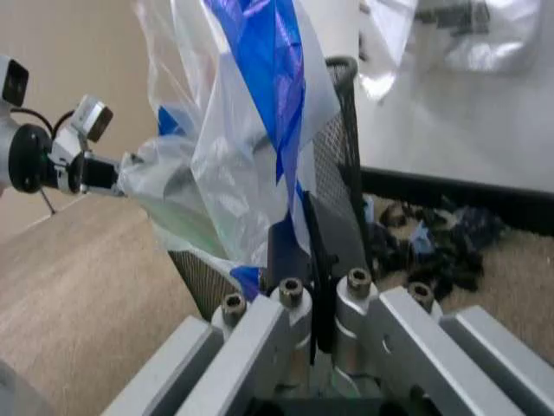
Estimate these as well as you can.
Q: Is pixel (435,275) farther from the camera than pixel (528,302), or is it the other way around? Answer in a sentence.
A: Of the two, pixel (435,275) and pixel (528,302), the farther is pixel (435,275).
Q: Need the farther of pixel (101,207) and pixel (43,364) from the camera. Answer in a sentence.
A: Of pixel (101,207) and pixel (43,364), the more distant from the viewpoint is pixel (101,207).
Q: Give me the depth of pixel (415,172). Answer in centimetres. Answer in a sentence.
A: In this image, the depth of pixel (415,172) is roughly 52.0 centimetres.
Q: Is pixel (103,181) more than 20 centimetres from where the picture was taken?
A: Yep.
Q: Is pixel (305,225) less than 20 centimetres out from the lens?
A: Yep.
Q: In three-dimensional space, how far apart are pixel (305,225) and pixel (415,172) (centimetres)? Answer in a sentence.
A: The distance of pixel (305,225) from pixel (415,172) is about 47.2 centimetres.
